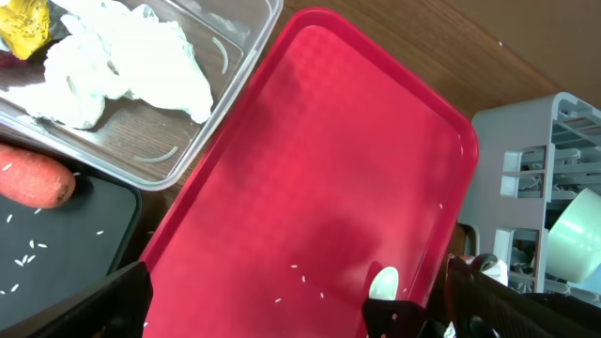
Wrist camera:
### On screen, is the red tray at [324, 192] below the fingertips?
no

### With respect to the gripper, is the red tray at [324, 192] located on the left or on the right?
right

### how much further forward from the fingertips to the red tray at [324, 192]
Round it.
22 centimetres

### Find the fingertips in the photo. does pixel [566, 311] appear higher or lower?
lower

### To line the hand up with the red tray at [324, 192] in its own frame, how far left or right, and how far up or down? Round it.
right: 3 centimetres and down: 10 centimetres

